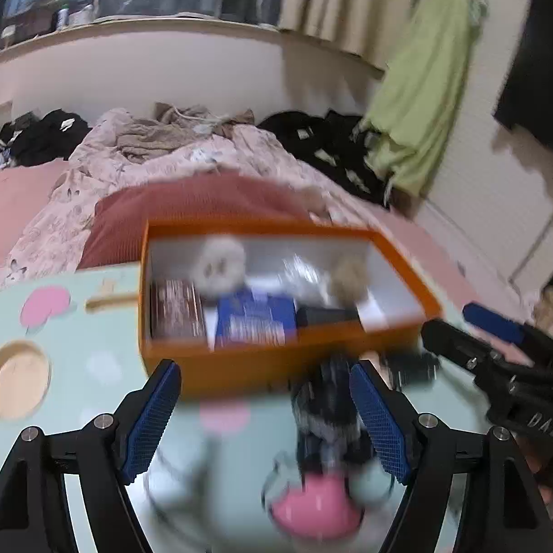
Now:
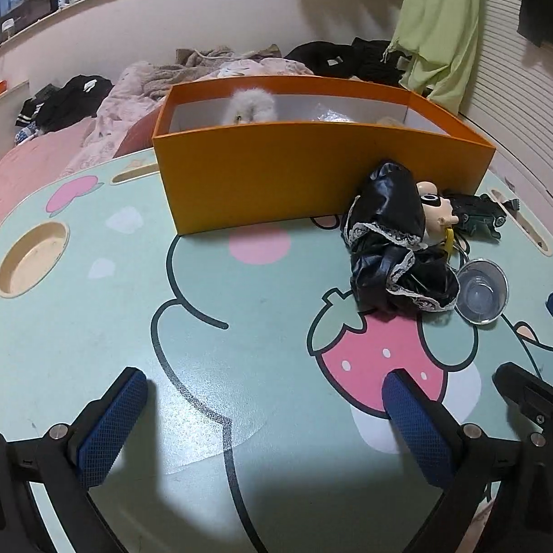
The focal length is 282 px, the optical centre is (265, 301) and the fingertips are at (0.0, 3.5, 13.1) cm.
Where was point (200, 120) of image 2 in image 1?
[174, 262]
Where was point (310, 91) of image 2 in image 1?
[280, 235]
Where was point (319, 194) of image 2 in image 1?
[277, 370]
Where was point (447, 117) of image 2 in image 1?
[403, 261]
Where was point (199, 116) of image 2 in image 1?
[173, 256]
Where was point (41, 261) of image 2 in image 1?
[23, 384]
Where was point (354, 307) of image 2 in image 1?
[297, 469]
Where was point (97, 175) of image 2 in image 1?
[70, 290]
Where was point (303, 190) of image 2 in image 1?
[264, 370]
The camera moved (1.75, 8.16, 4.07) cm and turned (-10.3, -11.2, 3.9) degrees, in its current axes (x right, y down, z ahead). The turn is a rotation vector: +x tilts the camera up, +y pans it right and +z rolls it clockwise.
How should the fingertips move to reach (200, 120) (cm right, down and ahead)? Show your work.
Match in image 1: (174, 262)
Lens distortion: too large to triangulate
Estimated depth ≈ 21.1 cm
Right of the camera ≈ -5.8 cm
Down from the camera ≈ -16.3 cm
Offset = (right, down, depth) - fingertips = (-5.8, -16.3, 21.1) - (0.0, 3.5, 13.1) = (-5.8, -19.8, 8.0) cm
Is that point where the fingertips would close? no
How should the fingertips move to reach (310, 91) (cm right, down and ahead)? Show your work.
Match in image 1: (280, 235)
Lens distortion: too large to triangulate
Estimated depth ≈ 20.8 cm
Right of the camera ≈ 4.3 cm
Down from the camera ≈ -19.7 cm
Offset = (right, down, depth) - fingertips = (4.3, -19.7, 20.8) - (0.0, 3.5, 13.1) = (4.3, -23.2, 7.7) cm
Is that point where the fingertips would close? no
